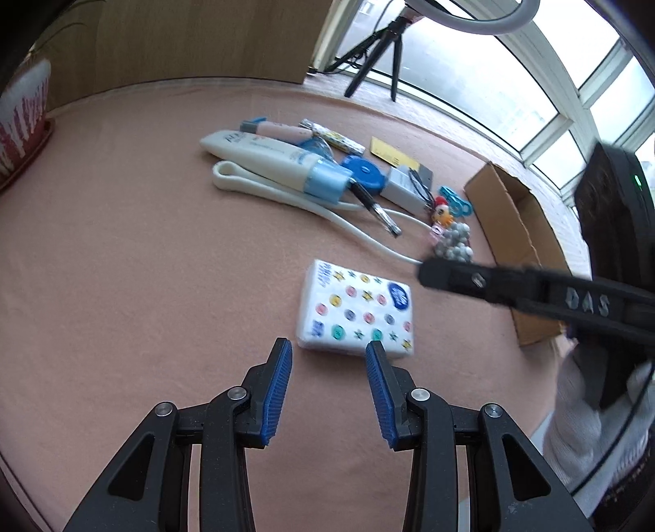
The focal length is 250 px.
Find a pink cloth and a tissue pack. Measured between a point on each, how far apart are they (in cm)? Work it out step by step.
Pink cloth: at (143, 246), depth ≈ 14.1 cm
Tissue pack: at (357, 310), depth ≈ 15.3 cm
Gap across the image ≈ 15.3 cm
Depth gap = 15.3 − 14.1 = 1.2 cm
Total distance = √(gap across the image² + depth gap²) = √(15.3² + 1.2²) = 15.3 cm
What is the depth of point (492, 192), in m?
0.28
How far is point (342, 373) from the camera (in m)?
0.16
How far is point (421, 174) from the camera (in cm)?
29.7
